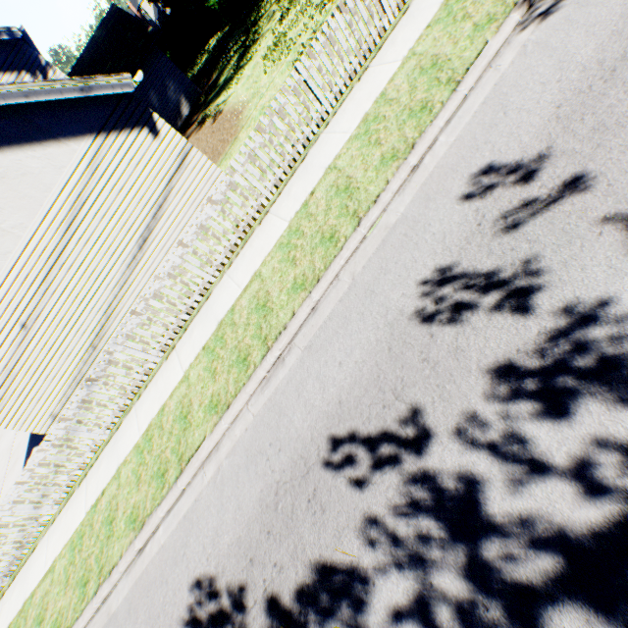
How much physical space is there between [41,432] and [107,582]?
22.7 feet

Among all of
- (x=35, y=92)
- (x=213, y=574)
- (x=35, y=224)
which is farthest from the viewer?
(x=35, y=224)

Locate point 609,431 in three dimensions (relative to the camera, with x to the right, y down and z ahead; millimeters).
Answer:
(2315, 918, 2457)

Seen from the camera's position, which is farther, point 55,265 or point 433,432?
point 55,265

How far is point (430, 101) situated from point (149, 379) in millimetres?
8430

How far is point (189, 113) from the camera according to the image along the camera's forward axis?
20.2 metres

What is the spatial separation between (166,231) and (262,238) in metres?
4.16

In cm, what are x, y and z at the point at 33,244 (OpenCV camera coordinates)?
(-718, -177, 805)

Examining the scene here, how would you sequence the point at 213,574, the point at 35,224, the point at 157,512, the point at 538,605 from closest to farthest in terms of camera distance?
the point at 538,605
the point at 213,574
the point at 157,512
the point at 35,224

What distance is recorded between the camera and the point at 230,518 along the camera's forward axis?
454 cm

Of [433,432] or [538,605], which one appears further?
[433,432]

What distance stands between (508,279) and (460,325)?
2.29 ft

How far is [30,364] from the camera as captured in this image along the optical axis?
916 centimetres

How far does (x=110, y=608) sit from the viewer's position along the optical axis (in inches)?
214

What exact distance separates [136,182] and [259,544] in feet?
29.6

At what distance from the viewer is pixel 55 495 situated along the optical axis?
26.7ft

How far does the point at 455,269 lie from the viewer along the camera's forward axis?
3.87m

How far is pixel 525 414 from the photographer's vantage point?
2.84 meters

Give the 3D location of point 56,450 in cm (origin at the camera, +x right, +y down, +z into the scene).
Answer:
(-627, 333, 764)

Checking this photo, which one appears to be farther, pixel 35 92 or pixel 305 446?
pixel 35 92

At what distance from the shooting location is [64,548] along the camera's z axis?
7.13m

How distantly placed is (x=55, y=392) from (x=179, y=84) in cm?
1981

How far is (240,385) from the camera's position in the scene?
546 cm
